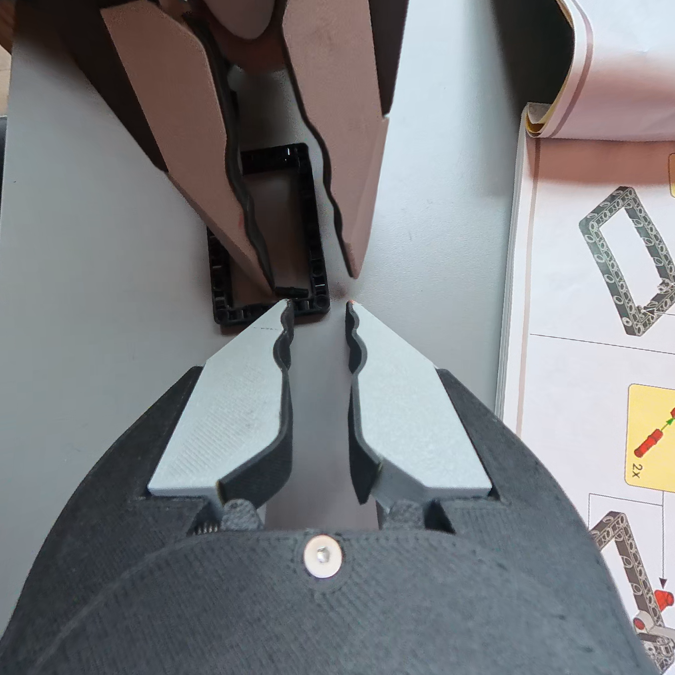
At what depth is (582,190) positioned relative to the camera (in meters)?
0.16

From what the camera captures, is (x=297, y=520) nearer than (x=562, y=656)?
No

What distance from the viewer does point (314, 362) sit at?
15.4 cm

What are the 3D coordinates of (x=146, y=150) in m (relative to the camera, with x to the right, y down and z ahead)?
(-0.065, -0.063, 0.104)

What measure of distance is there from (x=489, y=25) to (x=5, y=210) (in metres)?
0.28

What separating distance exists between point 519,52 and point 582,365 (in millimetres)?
166

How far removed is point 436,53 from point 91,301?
8.88 inches

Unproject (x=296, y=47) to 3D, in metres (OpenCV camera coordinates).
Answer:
(-0.012, -0.084, 0.092)

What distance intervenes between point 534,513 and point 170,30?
0.481 ft

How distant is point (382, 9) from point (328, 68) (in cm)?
1.9

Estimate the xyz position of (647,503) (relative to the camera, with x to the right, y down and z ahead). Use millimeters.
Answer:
(127, 69, 142)

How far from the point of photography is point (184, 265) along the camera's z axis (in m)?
0.16

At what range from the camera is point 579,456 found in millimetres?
144

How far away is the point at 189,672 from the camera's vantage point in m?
0.04

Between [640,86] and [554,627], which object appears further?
[640,86]

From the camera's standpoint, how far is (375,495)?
7.5cm

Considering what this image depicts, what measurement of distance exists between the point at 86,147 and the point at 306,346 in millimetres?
167

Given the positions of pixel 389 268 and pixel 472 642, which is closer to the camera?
pixel 472 642

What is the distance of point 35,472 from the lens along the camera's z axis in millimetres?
147

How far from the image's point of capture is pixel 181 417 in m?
0.08

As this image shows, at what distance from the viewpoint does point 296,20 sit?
8.8 centimetres
